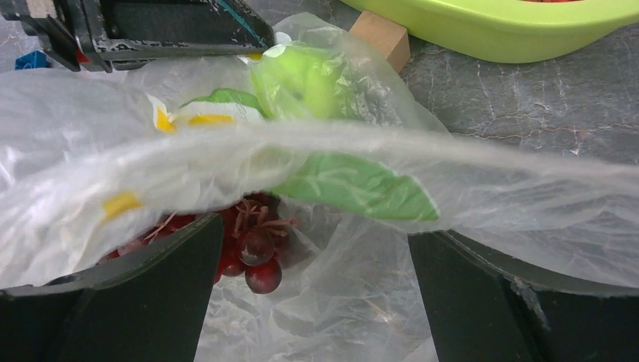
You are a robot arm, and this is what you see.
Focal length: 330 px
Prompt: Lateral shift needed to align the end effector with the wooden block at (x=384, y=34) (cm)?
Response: right by 3.8 cm

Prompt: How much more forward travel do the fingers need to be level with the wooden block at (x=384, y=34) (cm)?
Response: 9.7 cm

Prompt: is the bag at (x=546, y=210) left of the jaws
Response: no

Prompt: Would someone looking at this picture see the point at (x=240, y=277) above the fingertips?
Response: no

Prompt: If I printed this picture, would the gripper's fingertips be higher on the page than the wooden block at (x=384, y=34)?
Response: no

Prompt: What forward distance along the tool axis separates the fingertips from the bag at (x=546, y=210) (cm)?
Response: 1.2 cm

